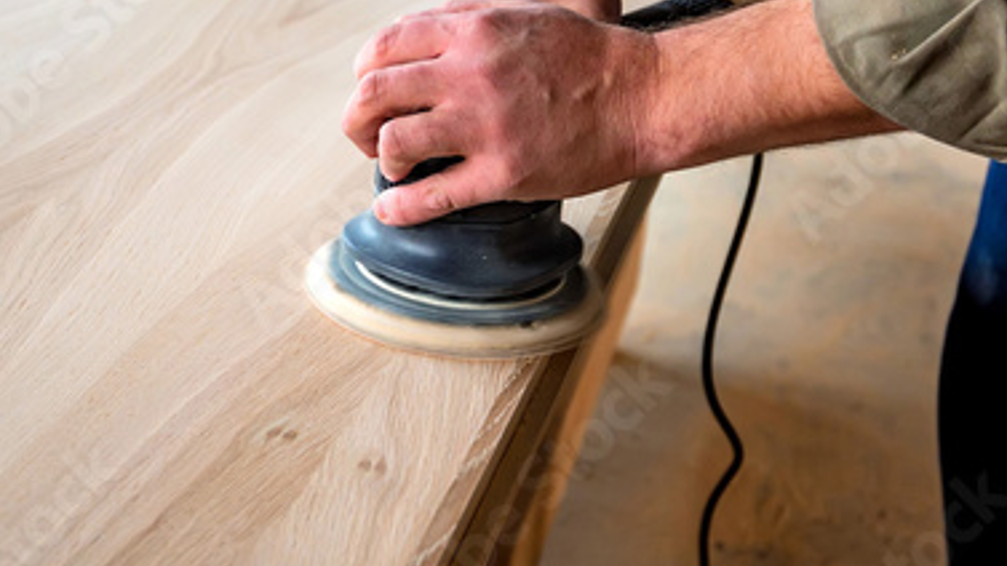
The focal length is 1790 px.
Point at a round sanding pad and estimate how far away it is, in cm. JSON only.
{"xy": [452, 316], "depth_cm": 93.2}
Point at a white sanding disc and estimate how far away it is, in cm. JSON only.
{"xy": [447, 332], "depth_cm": 92.5}
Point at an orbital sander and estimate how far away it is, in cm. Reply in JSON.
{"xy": [471, 262], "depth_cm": 93.7}
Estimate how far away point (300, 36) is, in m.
1.216
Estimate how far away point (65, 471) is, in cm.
83.7
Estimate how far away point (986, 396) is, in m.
1.300
